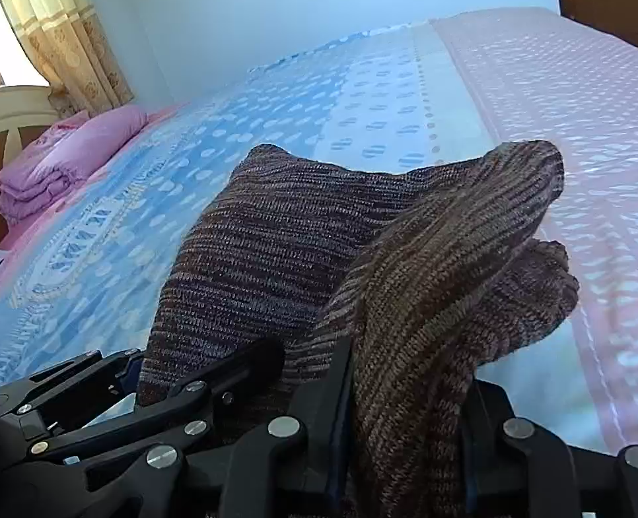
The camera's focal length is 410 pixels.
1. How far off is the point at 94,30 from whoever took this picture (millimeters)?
1650 mm
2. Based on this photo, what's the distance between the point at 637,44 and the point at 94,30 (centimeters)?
310.9 cm
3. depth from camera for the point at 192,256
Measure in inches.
6.6 in
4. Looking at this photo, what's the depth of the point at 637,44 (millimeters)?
1634 mm
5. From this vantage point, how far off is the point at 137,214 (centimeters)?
64.9 cm
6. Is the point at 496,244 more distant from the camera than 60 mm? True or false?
True
